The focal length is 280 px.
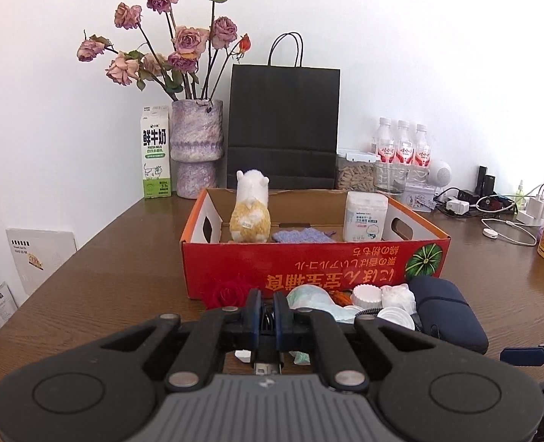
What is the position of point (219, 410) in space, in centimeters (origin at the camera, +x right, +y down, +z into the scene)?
(-1.0, 3.8, 4.7)

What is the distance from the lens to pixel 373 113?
2.333 ft

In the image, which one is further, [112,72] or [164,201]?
[164,201]

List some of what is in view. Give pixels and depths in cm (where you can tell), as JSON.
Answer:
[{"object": "thin black cable", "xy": [265, 366]}, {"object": "purple cloth", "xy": [299, 235]}, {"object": "red cardboard box", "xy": [308, 273], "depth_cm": 29.8}, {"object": "red rose", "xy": [228, 294], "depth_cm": 26.4}, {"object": "white tub", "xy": [364, 218], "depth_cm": 42.7}, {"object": "vase", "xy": [196, 150], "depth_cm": 61.9}]

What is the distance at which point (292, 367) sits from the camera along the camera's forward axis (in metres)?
0.213

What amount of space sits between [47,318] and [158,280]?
153 mm

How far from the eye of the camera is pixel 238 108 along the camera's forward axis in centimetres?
60.4

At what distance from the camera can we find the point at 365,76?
0.675 m

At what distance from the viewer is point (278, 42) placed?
2.075 feet

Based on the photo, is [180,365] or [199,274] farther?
[199,274]

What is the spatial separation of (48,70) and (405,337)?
1.082 meters

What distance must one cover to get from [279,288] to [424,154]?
2.110ft

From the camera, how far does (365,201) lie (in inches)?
16.66

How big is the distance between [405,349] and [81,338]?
281 mm

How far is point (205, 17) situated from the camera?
1.989ft

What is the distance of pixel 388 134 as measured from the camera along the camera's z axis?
0.695 metres

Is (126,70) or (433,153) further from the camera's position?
(433,153)

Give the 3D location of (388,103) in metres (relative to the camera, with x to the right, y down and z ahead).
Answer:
(0.327, -0.331, 0.700)
